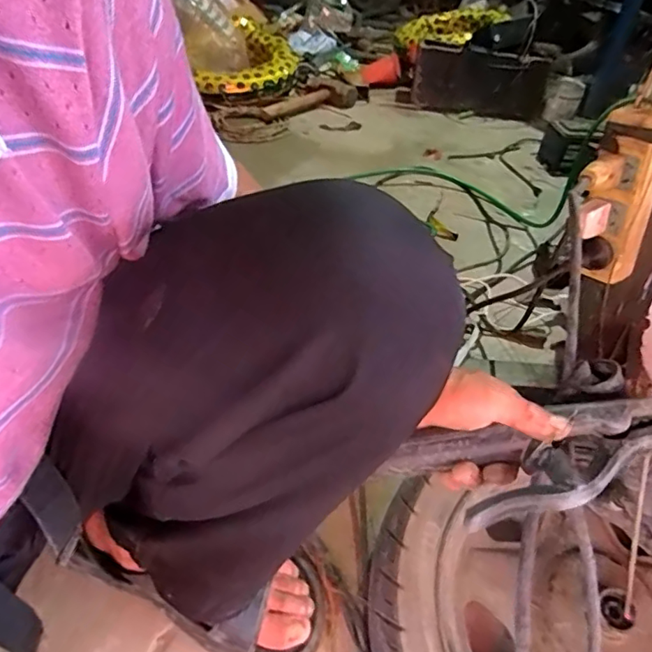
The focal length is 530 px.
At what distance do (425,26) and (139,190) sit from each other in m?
1.884

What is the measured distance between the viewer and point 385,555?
0.509 metres

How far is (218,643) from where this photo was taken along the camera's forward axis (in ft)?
1.593

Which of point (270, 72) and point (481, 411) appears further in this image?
point (270, 72)

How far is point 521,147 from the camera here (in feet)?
4.544

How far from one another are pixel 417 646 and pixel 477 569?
4.47 inches

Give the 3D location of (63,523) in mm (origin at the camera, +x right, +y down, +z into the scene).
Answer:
(-173, 130, 352)

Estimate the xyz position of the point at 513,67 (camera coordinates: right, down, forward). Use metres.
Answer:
(0.510, -0.701, 1.442)

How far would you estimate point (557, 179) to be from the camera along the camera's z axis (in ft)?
4.128

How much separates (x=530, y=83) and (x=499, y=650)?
4.540 feet

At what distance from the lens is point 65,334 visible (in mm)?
263

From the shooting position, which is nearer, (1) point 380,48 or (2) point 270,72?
(2) point 270,72

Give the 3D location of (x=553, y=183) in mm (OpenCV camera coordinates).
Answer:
(529, -331, 1229)

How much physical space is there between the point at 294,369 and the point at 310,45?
1.993m

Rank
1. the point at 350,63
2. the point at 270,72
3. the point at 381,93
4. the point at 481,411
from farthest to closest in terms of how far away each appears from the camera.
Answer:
the point at 350,63 → the point at 381,93 → the point at 270,72 → the point at 481,411

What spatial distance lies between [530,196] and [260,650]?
3.412 ft

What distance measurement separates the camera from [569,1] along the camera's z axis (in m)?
2.073

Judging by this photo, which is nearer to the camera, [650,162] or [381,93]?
[650,162]

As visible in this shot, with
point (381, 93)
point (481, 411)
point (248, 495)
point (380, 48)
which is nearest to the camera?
point (248, 495)

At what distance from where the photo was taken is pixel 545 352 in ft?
2.481

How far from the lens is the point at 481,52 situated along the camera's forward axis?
1460 mm

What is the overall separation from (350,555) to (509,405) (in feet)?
0.893

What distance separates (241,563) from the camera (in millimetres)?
375
